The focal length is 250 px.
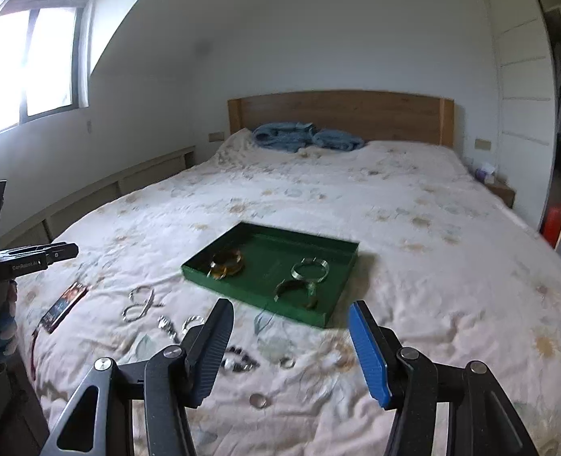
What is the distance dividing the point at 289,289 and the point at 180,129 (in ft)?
7.013

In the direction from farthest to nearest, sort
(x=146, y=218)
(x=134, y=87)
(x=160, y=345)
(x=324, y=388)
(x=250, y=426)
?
1. (x=134, y=87)
2. (x=146, y=218)
3. (x=160, y=345)
4. (x=324, y=388)
5. (x=250, y=426)

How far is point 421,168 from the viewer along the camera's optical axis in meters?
1.199

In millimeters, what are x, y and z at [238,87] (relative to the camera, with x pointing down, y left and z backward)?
(-1237, 376, -1925)

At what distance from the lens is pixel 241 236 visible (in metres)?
0.616

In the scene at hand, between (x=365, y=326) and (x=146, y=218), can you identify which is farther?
(x=146, y=218)

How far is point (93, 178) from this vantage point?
1276mm

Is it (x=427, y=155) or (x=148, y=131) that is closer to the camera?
(x=427, y=155)

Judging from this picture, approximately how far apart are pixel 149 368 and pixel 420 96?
2068 mm

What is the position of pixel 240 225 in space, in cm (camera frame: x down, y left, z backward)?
(-0.7, 10.2, -62.2)

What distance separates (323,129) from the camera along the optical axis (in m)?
1.669

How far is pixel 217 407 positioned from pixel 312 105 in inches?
76.88

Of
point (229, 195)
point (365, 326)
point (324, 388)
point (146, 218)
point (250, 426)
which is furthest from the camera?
point (229, 195)

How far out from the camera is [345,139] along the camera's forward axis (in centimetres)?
153.2

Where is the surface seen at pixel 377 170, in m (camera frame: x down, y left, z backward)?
(-0.299, -0.495, -1.192)

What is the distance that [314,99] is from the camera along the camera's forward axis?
174.2 centimetres

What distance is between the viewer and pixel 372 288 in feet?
1.340

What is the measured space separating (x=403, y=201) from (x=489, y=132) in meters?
1.610

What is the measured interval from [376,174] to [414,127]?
867 mm

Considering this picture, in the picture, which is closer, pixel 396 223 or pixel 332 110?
pixel 396 223

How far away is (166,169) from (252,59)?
3.986 feet

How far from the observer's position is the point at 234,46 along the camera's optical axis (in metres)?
1.769

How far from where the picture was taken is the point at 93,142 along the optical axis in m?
1.218
